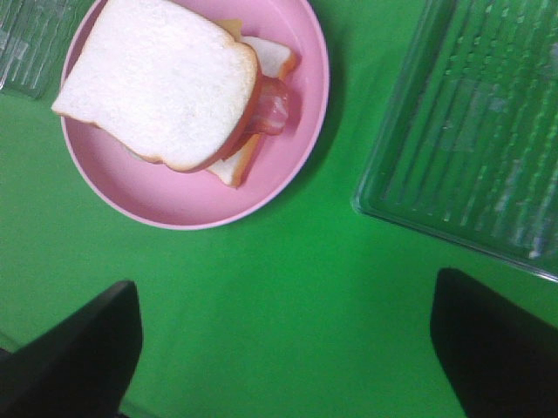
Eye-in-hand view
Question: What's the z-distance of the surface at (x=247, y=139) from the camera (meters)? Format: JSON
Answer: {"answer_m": 0.317}

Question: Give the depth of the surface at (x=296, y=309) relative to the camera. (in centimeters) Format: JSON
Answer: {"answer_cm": 32.3}

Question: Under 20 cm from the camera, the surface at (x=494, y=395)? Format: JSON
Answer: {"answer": true}

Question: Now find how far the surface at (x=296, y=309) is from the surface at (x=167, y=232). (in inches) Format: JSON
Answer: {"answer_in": 4.6}

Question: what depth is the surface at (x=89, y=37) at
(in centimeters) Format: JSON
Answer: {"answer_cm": 32.0}

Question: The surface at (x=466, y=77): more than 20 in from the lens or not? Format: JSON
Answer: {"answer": false}

